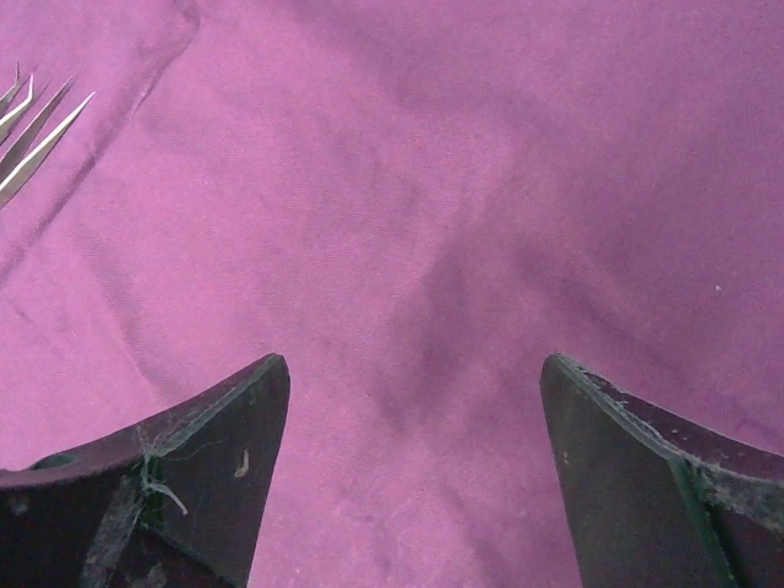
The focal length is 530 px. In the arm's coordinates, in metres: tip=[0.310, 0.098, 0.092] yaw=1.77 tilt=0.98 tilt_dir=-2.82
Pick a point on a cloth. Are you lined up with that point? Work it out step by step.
Cloth: pixel (417, 192)
Spot straight below the gripper: (452, 358)
Gap right in the image: about -0.014 m
Gap up in the image: about 0.075 m
Image right, in the arm's axes = (cos(yaw), sin(yaw)) = (cos(1.77), sin(1.77)) = (-0.198, 0.980)
Image up, in the arm's axes = (-sin(yaw), cos(yaw)) = (-0.980, -0.198)
Move = gap right * image right + gap up * image up = -0.014 * (-0.198, 0.980) + 0.075 * (-0.980, -0.198) = (-0.071, -0.029) m
Goal = tip + move = (0.310, 0.098) + (-0.071, -0.029) = (0.239, 0.069) m
Distance to move = sqrt((-0.071)^2 + (-0.029)^2) = 0.077 m
Lined up (within 0.02 m)? 0.077 >= 0.02, so no
